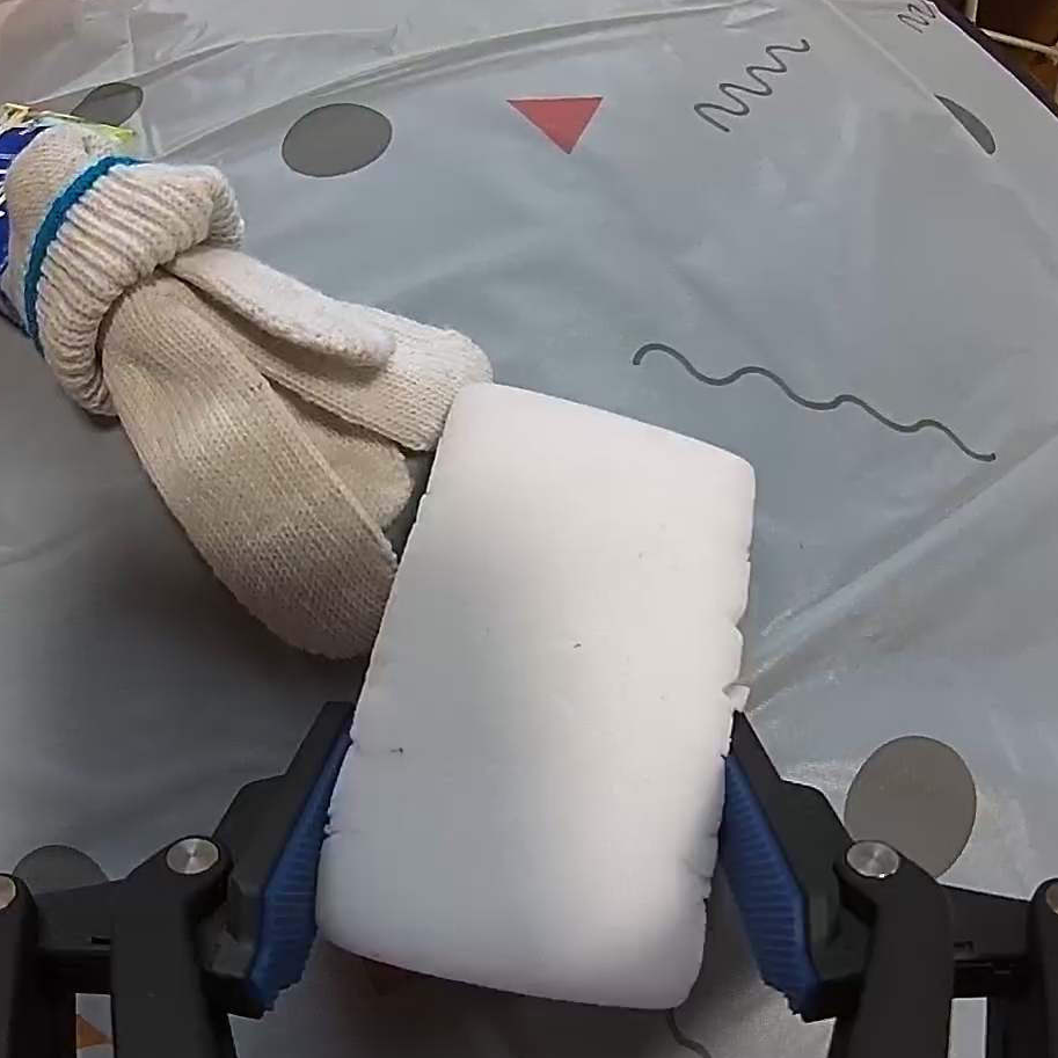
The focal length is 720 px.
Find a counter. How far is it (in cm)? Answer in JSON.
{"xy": [895, 241], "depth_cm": 16.7}
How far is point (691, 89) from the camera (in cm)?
18.5
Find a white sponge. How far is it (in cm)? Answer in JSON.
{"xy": [547, 705], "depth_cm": 10.1}
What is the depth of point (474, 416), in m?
0.123
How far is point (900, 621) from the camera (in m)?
0.132
